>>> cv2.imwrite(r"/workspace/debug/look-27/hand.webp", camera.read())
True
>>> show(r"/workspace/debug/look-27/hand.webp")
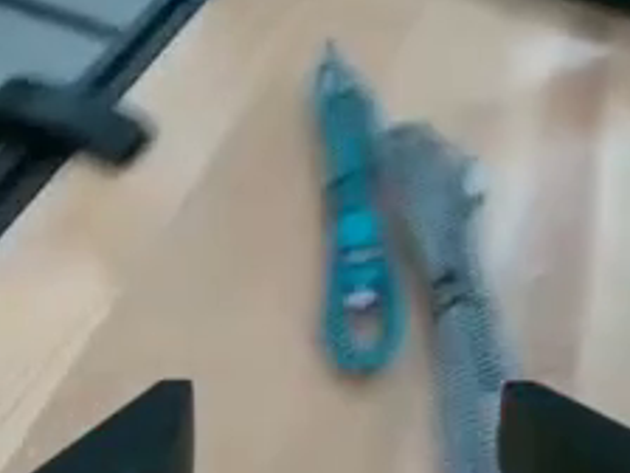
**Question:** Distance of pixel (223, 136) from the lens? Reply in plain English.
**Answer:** Roughly 34.5 centimeters from the viewpoint.

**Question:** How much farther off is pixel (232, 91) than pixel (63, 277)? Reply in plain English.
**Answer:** Depth difference is 9.0 centimeters.

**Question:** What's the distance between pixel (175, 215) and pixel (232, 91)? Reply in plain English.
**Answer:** ~8.0 centimeters

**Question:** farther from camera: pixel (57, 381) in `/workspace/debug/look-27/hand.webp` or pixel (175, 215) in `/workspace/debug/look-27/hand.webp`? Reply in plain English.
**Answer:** It would be pixel (175, 215) in `/workspace/debug/look-27/hand.webp`.

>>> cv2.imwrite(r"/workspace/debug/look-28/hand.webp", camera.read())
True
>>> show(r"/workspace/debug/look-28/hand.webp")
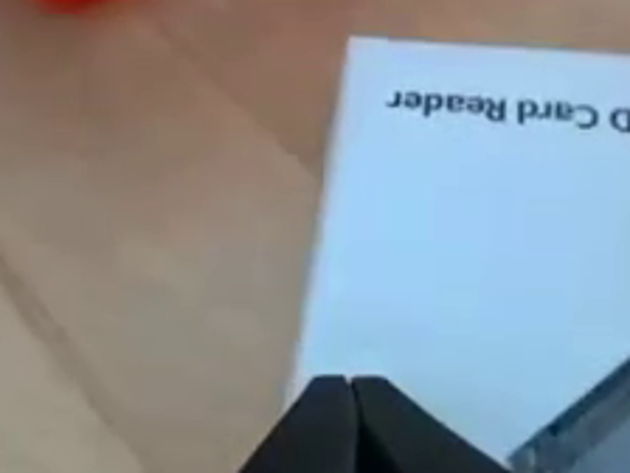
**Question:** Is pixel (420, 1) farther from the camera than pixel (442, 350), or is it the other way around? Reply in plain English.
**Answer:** Pixel (420, 1) is further.

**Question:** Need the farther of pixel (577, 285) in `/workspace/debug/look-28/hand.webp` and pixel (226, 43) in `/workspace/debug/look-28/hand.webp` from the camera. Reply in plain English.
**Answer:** Probably pixel (226, 43) in `/workspace/debug/look-28/hand.webp`.

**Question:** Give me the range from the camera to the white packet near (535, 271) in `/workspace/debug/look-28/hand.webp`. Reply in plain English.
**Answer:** It's 12.1 centimeters away.

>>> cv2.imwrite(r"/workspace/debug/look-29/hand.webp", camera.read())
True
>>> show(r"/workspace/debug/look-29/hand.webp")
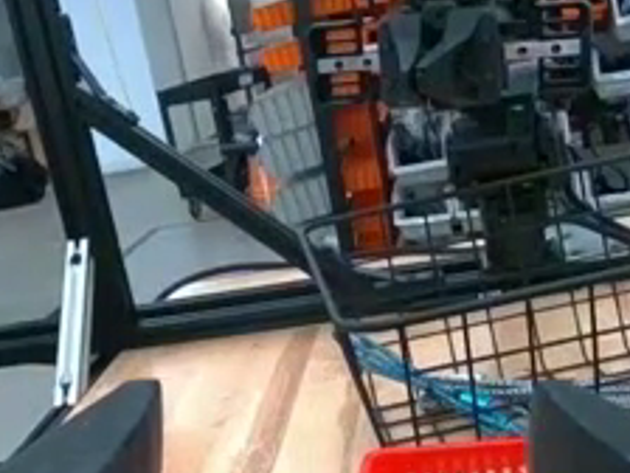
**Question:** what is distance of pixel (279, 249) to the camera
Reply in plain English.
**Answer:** About 77.3 centimeters from the camera.

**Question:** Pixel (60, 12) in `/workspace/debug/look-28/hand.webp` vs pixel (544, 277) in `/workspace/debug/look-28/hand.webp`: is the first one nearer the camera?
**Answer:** no

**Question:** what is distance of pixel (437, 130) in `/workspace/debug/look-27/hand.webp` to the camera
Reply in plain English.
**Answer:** About 37.5 centimeters from the camera.

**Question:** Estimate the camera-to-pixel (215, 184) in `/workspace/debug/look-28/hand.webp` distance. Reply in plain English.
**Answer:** It's about 13.9 centimeters away.

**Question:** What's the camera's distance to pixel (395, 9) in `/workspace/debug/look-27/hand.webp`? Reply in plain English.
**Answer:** Estimated at 44.3 centimeters.

